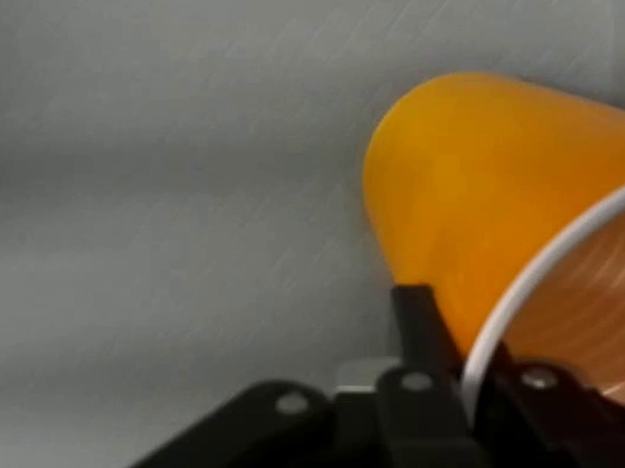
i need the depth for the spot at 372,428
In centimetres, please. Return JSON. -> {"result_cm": 12.5}
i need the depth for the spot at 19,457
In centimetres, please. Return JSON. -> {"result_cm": 27.7}
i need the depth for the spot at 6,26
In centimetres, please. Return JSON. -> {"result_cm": 22.5}
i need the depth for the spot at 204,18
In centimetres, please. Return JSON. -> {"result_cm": 23.0}
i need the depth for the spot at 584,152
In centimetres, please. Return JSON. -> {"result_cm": 14.9}
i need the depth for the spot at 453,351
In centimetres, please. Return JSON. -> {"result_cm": 14.7}
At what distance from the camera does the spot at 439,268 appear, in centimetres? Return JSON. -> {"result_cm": 16.2}
